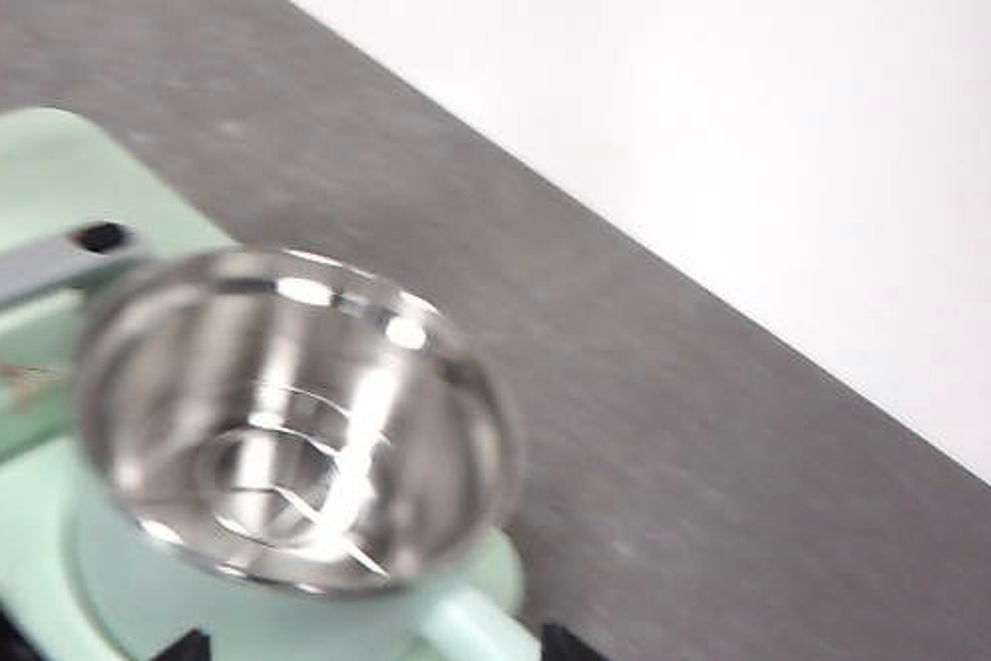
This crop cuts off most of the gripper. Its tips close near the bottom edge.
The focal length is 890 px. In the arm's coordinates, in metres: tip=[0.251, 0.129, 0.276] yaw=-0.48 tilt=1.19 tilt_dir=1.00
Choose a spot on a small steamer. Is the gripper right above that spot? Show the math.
Small steamer: pixel (289, 490)
Spot straight below the gripper: below the image
Gap right in the image ~ 0.003 m
Gap up in the image ~ 0.172 m
Image right, in the arm's axes = (cos(yaw), sin(yaw)) = (cos(-0.48), sin(-0.48)) = (0.887, -0.462)
Image up, in the arm's axes = (-sin(yaw), cos(yaw)) = (0.462, 0.887)
Move = gap right * image right + gap up * image up = 0.003 * (0.887, -0.462) + 0.172 * (0.462, 0.887) = (0.082, 0.151) m
New position = tip + move = (0.251, 0.129) + (0.082, 0.151) = (0.333, 0.280) m
Distance to move = sqrt(0.082**2 + 0.151**2) = 0.172 m
Lined up (within 0.02 m)? 0.172 >= 0.02, so no
